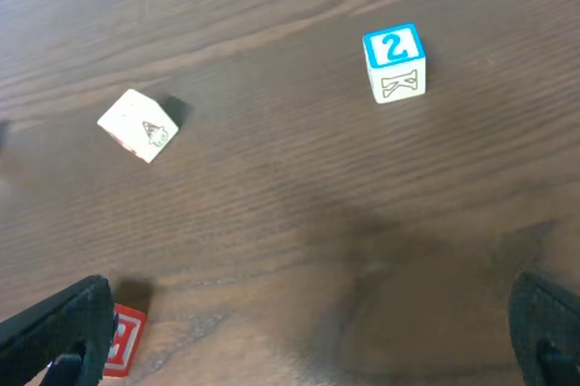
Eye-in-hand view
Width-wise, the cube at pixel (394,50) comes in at 3.1 centimetres.
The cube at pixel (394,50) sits 22.1 centimetres from the camera.
